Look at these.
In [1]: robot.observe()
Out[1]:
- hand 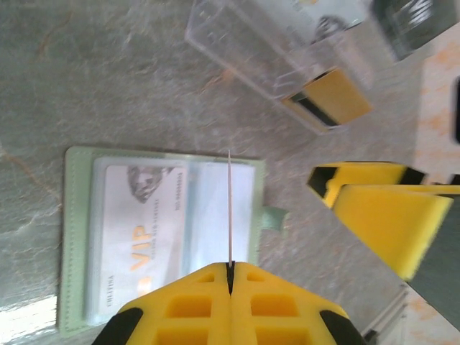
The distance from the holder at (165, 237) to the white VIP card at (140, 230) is 20 millimetres.
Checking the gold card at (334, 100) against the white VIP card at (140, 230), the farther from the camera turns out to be the gold card.
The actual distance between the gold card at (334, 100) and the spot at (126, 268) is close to 227 millimetres.
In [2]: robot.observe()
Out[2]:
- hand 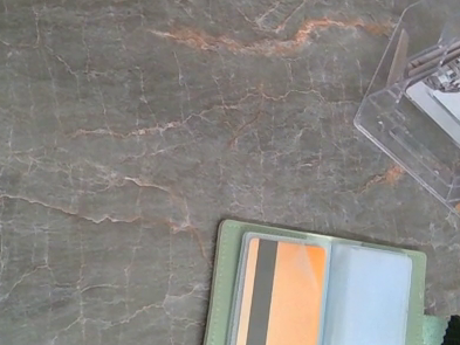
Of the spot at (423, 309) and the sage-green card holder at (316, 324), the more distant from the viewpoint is the spot at (423, 309).
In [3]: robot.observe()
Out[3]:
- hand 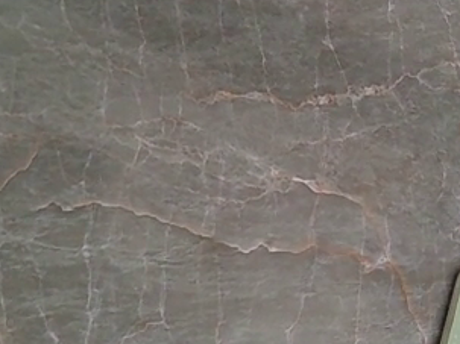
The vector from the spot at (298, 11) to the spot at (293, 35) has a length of 7 millimetres.
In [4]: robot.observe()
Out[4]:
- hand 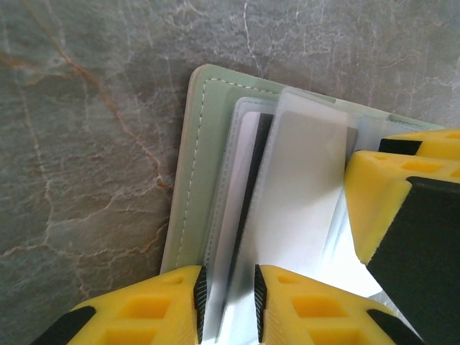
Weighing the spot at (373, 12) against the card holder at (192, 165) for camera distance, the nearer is the card holder at (192, 165).
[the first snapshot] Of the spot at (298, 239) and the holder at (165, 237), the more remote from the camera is the spot at (298, 239).
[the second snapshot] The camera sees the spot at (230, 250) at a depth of 252 millimetres.
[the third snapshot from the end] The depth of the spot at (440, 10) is 348 millimetres.
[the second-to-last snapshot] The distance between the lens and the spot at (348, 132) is 182 millimetres.
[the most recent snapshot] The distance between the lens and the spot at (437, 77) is 145 millimetres.
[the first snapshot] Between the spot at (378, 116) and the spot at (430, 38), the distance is 196 millimetres.
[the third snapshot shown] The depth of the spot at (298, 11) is 177 millimetres.
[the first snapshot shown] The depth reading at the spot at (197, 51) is 198 millimetres.
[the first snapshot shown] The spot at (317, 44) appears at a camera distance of 224 millimetres.
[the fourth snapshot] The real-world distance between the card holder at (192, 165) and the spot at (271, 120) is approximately 28 millimetres.
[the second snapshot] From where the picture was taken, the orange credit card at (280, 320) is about 258 millimetres away.
